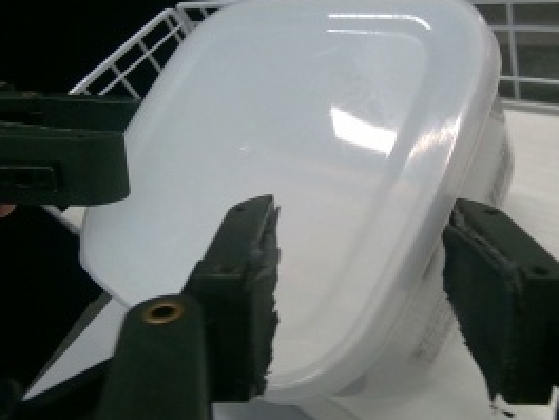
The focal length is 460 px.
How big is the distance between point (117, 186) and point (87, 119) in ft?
0.227

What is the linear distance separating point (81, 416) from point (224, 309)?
0.023 m

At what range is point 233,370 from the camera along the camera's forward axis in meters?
0.073

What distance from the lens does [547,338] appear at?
0.219 feet

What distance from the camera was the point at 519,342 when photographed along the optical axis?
0.222 feet

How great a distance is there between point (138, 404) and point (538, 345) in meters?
0.058

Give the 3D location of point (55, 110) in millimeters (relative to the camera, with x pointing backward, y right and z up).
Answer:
(-194, -90, 40)

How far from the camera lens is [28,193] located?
0.158 metres

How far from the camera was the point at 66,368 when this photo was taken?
511mm

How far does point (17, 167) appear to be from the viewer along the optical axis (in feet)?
0.504

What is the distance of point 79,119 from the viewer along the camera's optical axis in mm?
196

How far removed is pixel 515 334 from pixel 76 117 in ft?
0.603

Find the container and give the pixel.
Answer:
[300, 167]

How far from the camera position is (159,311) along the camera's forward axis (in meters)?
0.069

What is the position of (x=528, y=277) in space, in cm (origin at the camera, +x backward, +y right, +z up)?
(-6.5, 3.7, -1.0)
